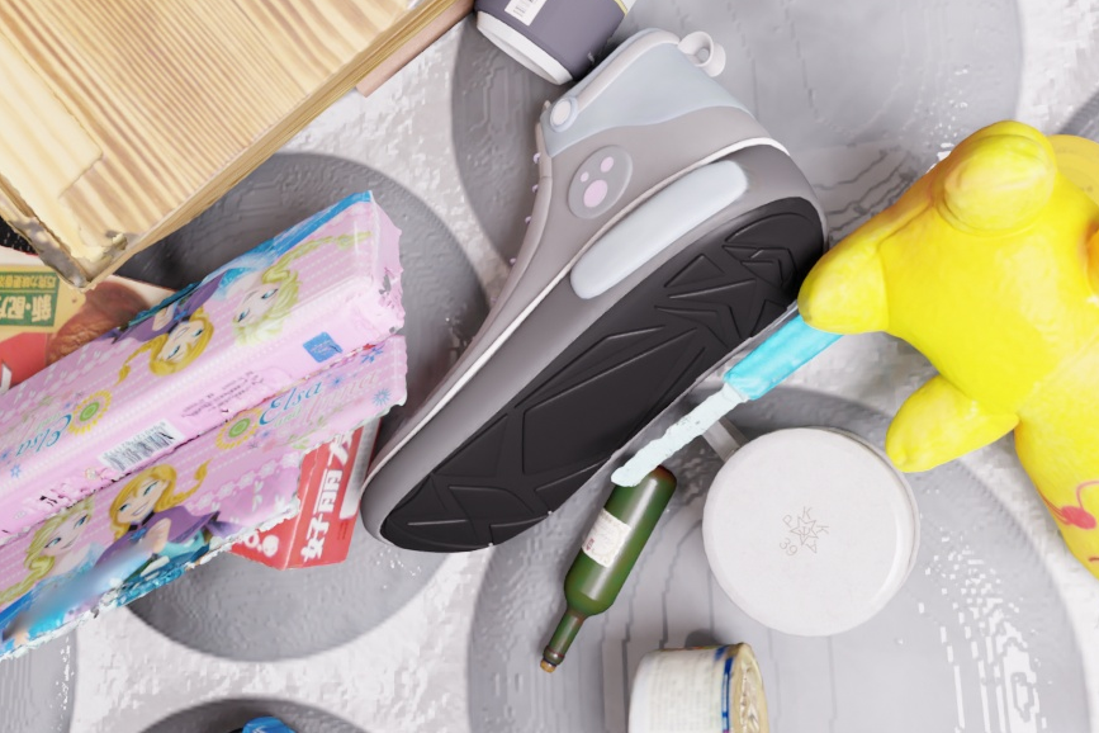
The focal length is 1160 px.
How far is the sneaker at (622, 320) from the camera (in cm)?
53.7
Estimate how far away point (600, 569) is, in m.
0.51
